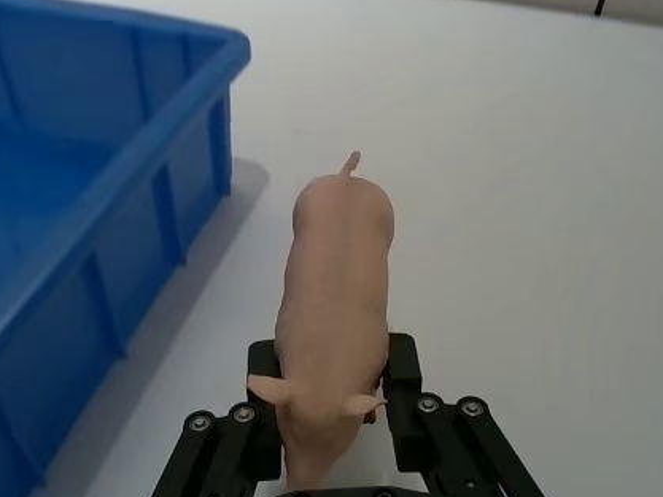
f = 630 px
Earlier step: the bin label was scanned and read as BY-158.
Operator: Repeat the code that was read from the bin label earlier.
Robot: The bin label was read as BY-158.
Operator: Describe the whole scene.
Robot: A pinkish toy pig sits between the black jaws of a gripper, with its head toward the camera and its tail pointing away. A blue plastic bin stands on the left, and the rest of the white surface is mostly bare.
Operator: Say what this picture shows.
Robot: A black gripper is around a pink toy pig on a white surface, next to a blue plastic bin.
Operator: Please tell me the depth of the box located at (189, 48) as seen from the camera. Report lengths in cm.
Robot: 25.6 cm
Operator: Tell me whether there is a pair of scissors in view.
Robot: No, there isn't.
